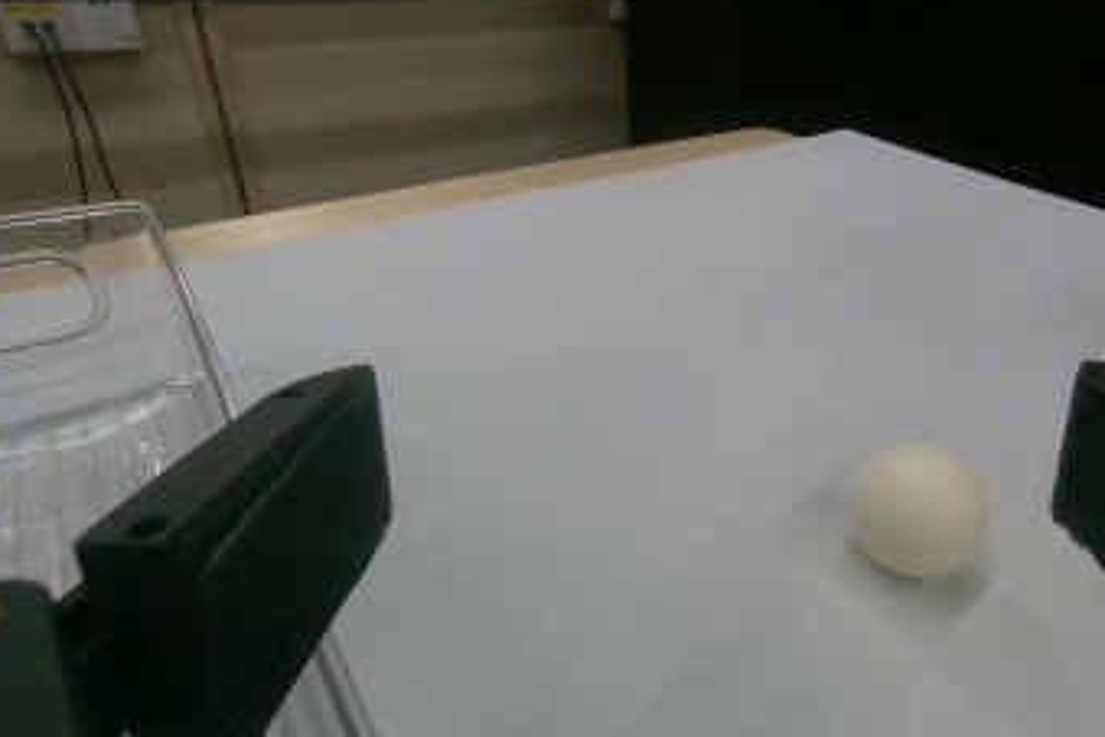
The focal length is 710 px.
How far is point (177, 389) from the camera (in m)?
0.274
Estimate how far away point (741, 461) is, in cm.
26.1
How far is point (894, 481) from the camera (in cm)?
20.6
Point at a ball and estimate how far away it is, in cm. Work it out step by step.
Location: (917, 510)
Opposite edges: (849, 510), (986, 510)
Size in pixels = 986 - 849 = 137 px
Real size ~ 3.9 cm
Distance = focal length * real size / size in pixels = 710 * 3.9 / 137 = 20.2 cm
